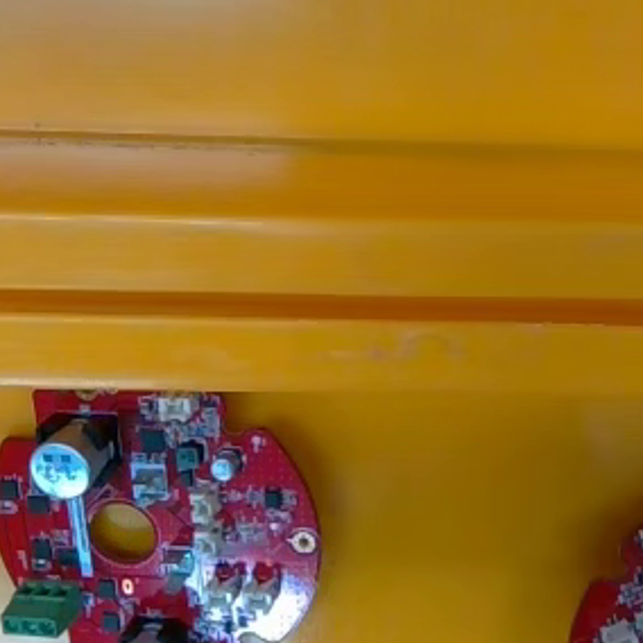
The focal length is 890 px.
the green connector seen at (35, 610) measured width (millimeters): 19
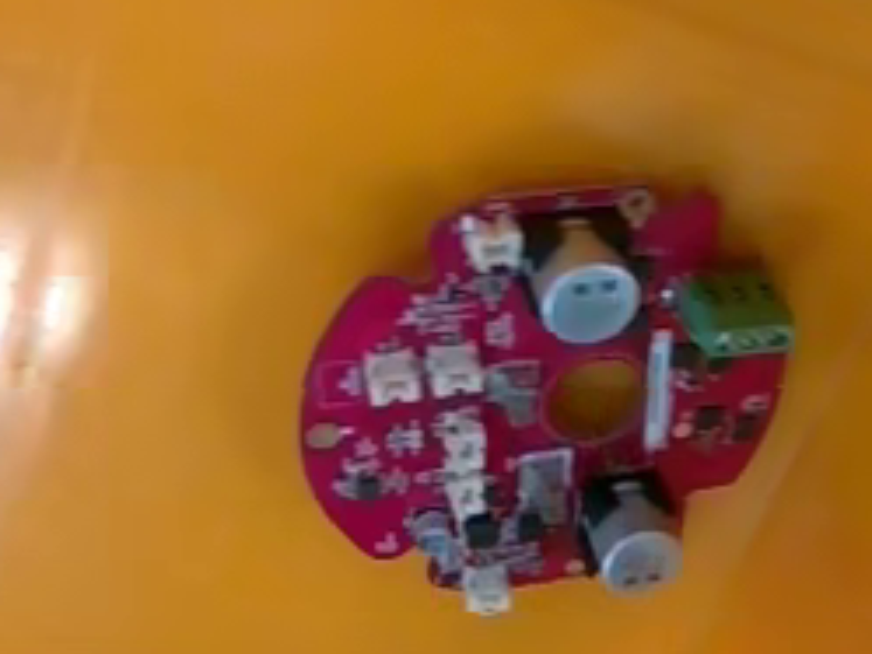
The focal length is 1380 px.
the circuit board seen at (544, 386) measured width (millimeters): 91
